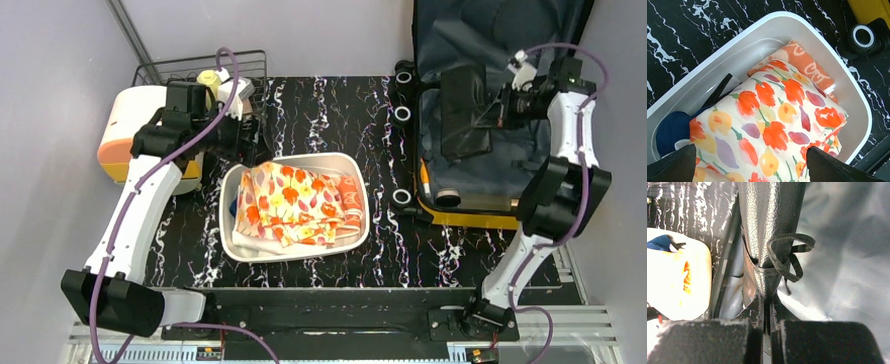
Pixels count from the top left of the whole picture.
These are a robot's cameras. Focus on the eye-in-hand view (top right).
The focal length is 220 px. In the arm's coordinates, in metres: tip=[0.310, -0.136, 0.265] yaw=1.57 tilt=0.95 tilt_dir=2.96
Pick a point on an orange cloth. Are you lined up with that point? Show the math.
Orange cloth: pixel (808, 64)
Going straight down, the gripper lands at: (729, 144)
Gap right in the image ~ 0.152 m
Gap up in the image ~ 0.138 m
Image right, in the arm's axes = (cos(yaw), sin(yaw)) = (cos(1.57), sin(1.57)) = (0.001, 1.000)
Image up, in the arm's axes = (-sin(yaw), cos(yaw)) = (-1.000, 0.001)
Move = gap right * image right + gap up * image up = 0.152 * (0.001, 1.000) + 0.138 * (-1.000, 0.001) = (-0.138, 0.152) m
Goal = tip + move = (0.310, -0.136) + (-0.138, 0.152) = (0.172, 0.016) m
Length of the move = sqrt((-0.138)**2 + 0.152**2) = 0.205 m
Lined up (within 0.02 m)? 0.205 >= 0.02, so no
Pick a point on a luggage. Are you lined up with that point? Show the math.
Luggage: pixel (870, 3)
Going straight down, the gripper lands at: (729, 144)
Gap right in the image ~ 0.273 m
Gap up in the image ~ 0.262 m
Image right, in the arm's axes = (cos(yaw), sin(yaw)) = (cos(1.57), sin(1.57)) = (0.001, 1.000)
Image up, in the arm's axes = (-sin(yaw), cos(yaw)) = (-1.000, 0.001)
Move = gap right * image right + gap up * image up = 0.273 * (0.001, 1.000) + 0.262 * (-1.000, 0.001) = (-0.262, 0.273) m
Goal = tip + move = (0.310, -0.136) + (-0.262, 0.273) = (0.048, 0.137) m
Length of the move = sqrt((-0.262)**2 + 0.273**2) = 0.378 m
Lined up (within 0.02 m)? 0.378 >= 0.02, so no
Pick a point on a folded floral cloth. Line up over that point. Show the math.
Folded floral cloth: pixel (763, 137)
Going straight down, the gripper lands at: (729, 144)
Gap right in the image ~ 0.046 m
Gap up in the image ~ 0.009 m
Image right, in the arm's axes = (cos(yaw), sin(yaw)) = (cos(1.57), sin(1.57)) = (0.001, 1.000)
Image up, in the arm's axes = (-sin(yaw), cos(yaw)) = (-1.000, 0.001)
Move = gap right * image right + gap up * image up = 0.046 * (0.001, 1.000) + 0.009 * (-1.000, 0.001) = (-0.009, 0.046) m
Goal = tip + move = (0.310, -0.136) + (-0.009, 0.046) = (0.301, -0.090) m
Length of the move = sqrt((-0.009)**2 + 0.046**2) = 0.047 m
Lined up to begin with (within 0.02 m)? 0.047 >= 0.02, so no
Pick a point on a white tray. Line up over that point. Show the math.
White tray: pixel (741, 36)
Going straight down, the gripper lands at: (729, 144)
Gap right in the image ~ 0.024 m
Gap up in the image ~ 0.158 m
Image right, in the arm's axes = (cos(yaw), sin(yaw)) = (cos(1.57), sin(1.57)) = (0.001, 1.000)
Image up, in the arm's axes = (-sin(yaw), cos(yaw)) = (-1.000, 0.001)
Move = gap right * image right + gap up * image up = 0.024 * (0.001, 1.000) + 0.158 * (-1.000, 0.001) = (-0.158, 0.024) m
Goal = tip + move = (0.310, -0.136) + (-0.158, 0.024) = (0.152, -0.112) m
Length of the move = sqrt((-0.158)**2 + 0.024**2) = 0.160 m
Lined up to begin with (within 0.02 m)? 0.160 >= 0.02, so no
